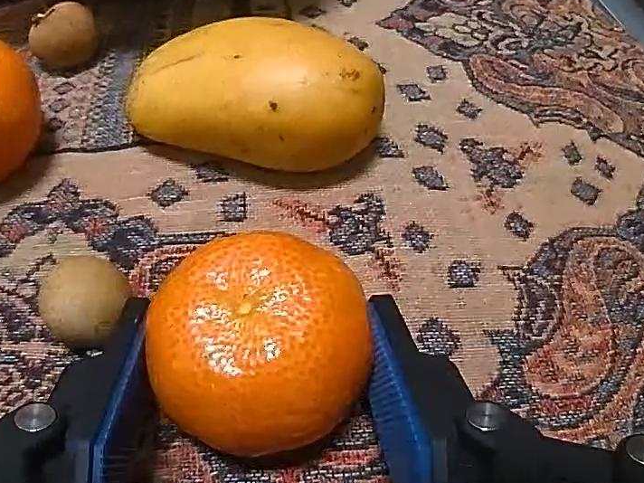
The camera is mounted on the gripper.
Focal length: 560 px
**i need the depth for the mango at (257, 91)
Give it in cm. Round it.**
The mango at (257, 91) sits about 14 centimeters away.

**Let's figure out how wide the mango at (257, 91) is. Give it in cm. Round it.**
roughly 4 centimeters

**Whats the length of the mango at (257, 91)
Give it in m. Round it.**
Approximately 0.07 meters.

